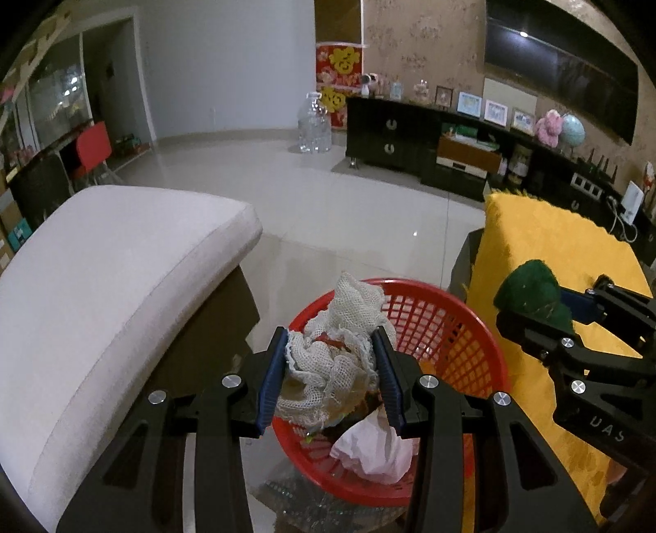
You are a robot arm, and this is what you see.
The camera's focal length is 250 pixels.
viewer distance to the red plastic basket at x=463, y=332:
0.225m
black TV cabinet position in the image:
x=410, y=135
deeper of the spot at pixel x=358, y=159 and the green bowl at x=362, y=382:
Green bowl not found
